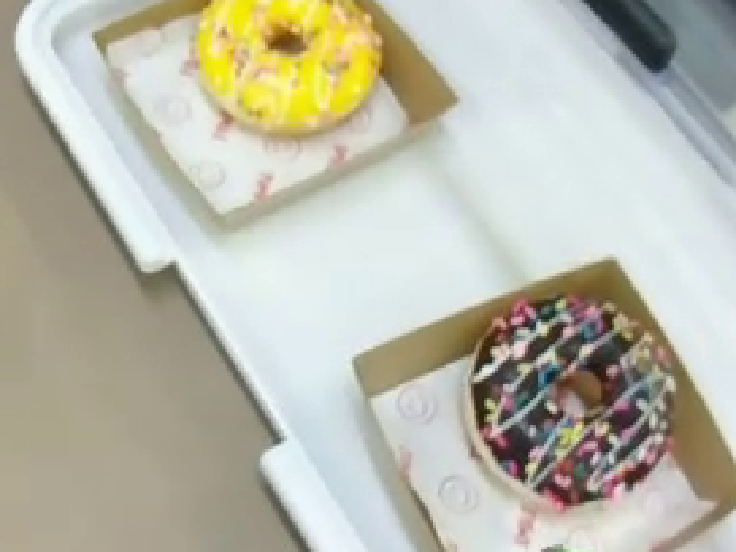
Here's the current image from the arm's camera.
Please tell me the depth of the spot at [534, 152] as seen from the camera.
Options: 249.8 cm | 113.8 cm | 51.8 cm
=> 51.8 cm
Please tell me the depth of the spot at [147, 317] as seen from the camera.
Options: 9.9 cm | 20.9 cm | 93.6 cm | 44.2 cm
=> 44.2 cm
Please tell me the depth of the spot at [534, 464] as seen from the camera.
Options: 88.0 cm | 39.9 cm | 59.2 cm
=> 39.9 cm
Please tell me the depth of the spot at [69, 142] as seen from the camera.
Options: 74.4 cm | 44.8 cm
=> 44.8 cm
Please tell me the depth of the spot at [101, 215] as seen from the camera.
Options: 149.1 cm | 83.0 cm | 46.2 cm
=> 46.2 cm
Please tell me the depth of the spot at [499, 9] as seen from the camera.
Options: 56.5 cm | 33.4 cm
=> 56.5 cm
